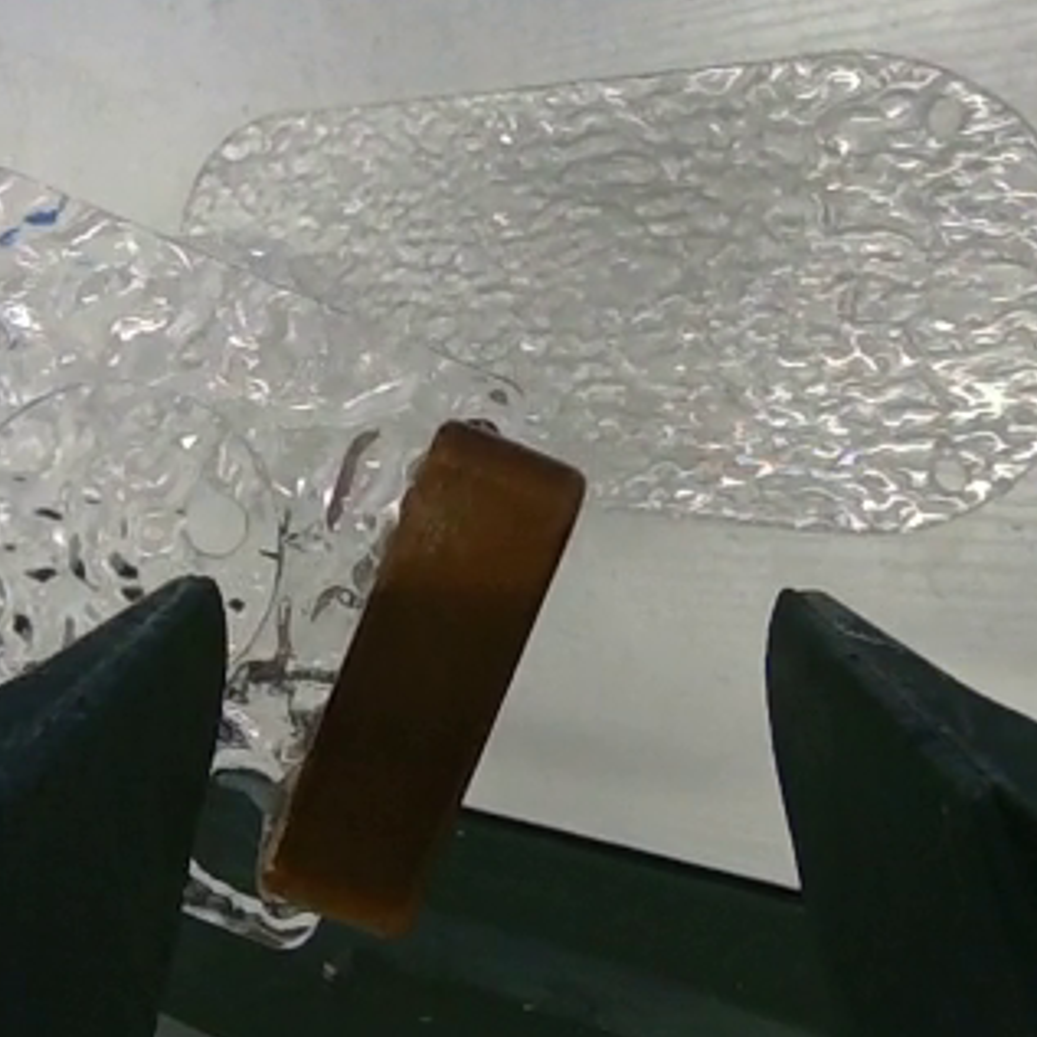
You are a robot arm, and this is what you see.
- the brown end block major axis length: 2.3 in
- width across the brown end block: 0.7 in
